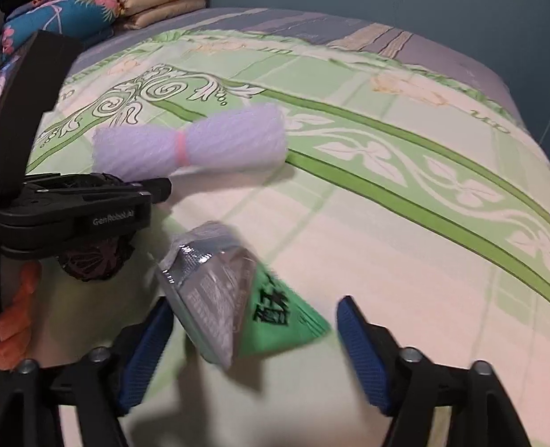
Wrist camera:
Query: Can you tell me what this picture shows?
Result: A black gripper is held over a patterned bedsheet with a shiny crumpled wrapper between its jaws, a pale lilac item and a dark object lying to the left, and another black device at the left edge near someone's fingers.
Query: Which object has the greater depth, the silver-and-green foil wrapper at pixel [230, 299] or the bed at pixel [413, 250]?
Result: the bed
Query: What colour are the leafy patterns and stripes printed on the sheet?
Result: Green and white
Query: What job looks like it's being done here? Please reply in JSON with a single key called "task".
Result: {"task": "picking up small items from a bed"}
